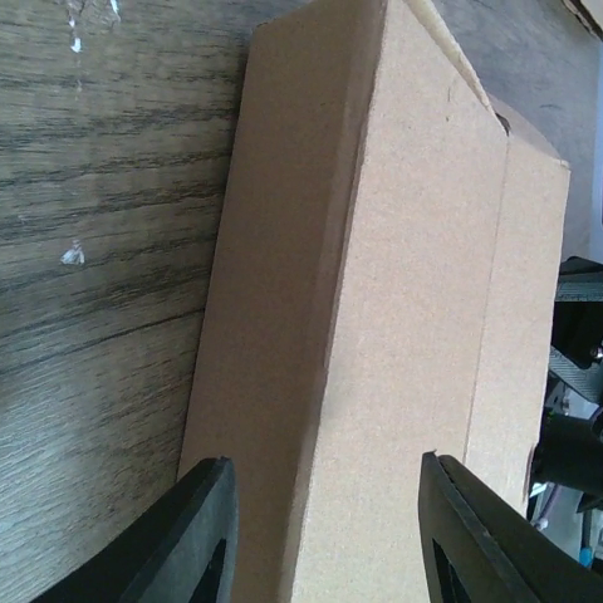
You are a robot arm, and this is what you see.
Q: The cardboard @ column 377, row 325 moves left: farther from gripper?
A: Nope
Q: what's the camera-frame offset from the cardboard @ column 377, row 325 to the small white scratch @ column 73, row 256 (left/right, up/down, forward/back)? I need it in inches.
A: left 2.8, up 0.7, back 0.4
